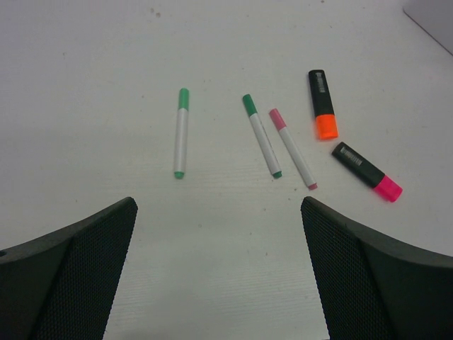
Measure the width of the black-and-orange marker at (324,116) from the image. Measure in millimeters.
Just about 25 millimeters.
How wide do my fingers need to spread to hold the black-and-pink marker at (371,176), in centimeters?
Around 2.5 centimeters across.
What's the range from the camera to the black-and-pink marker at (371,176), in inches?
Its depth is about 14.5 inches.
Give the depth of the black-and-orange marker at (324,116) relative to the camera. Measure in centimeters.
Somewhere near 38.1 centimeters.
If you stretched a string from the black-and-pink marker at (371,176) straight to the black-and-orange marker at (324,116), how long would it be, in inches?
Around 4.1 inches, point to point.
